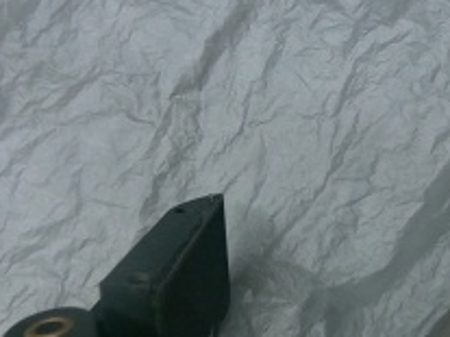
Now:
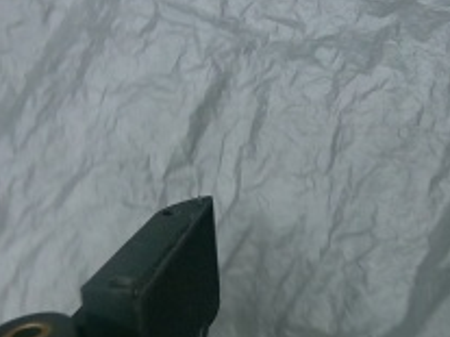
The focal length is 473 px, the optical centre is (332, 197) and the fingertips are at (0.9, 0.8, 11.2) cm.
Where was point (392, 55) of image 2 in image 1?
[417, 10]
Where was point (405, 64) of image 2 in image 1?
[429, 20]
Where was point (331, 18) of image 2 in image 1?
out of view
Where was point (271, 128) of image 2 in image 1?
[285, 67]
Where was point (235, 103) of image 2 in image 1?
[253, 36]
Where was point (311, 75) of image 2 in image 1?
[333, 20]
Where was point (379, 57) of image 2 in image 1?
[403, 11]
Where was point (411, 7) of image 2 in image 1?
out of view
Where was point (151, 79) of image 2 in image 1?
out of view
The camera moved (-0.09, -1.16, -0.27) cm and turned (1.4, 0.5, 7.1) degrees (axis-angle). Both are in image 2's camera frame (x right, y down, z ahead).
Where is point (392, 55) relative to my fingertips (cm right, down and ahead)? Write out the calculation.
In image 1: (417, 10)
Lens distortion: small
Corrected for the turn = (417, 10) rotated by (-1.4, -0.5, -7.1) degrees = (389, 15)
Shift in y = 15 - 55 = -40 px
Pixels from centre = 15 - 197 = -182 px
Depth = (focal length * move down - pixels from centre * move ahead) / shift = (473 * (-1.16) - (-182) * (-0.27)) / (-40) = (-548.68 - 49.14) / (-40) = -597.82 / (-40) = 14.9 cm
Right of the camera = (x - centre x) * depth / focal length = (392 - 332) * 14.9 / 473 = 1.9 cm
Down from the camera = (y - centre y) * depth / focal length = (55 - 197) * 14.9 / 473 = -4.5 cm
Offset = (right, down, depth) - fingertips = (1.9, -4.5, 14.9) - (0.9, 0.8, 11.2) = (1.0, -5.3, 3.7) cm
Is that point where the fingertips would close? no
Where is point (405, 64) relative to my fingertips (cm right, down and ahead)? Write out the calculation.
In image 1: (429, 20)
Lens distortion: small
Corrected for the turn = (429, 20) rotated by (-1.4, -0.5, -7.1) degrees = (402, 23)
Shift in y = 23 - 64 = -41 px
Pixels from centre = 23 - 197 = -174 px
Depth = (focal length * move down - pixels from centre * move ahead) / shift = (473 * (-1.16) - (-174) * (-0.27)) / (-41) = (-548.68 - 46.98) / (-41) = -595.66 / (-41) = 14.5 cm
Right of the camera = (x - centre x) * depth / focal length = (405 - 332) * 14.5 / 473 = 2.2 cm
Down from the camera = (y - centre y) * depth / focal length = (64 - 197) * 14.5 / 473 = -4.1 cm
Offset = (right, down, depth) - fingertips = (2.2, -4.1, 14.5) - (0.9, 0.8, 11.2) = (1.3, -4.9, 3.3) cm
Is that point where the fingertips would close? no
